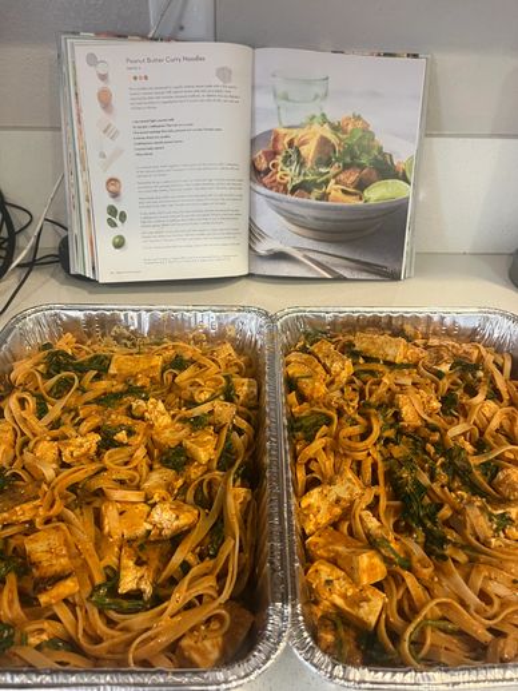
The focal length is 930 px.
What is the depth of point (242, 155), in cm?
93.2
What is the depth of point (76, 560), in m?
0.741
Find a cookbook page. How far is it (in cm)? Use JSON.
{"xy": [166, 157], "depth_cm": 91.7}
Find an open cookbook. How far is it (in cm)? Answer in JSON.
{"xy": [239, 161], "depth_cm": 93.2}
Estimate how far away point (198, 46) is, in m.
0.882
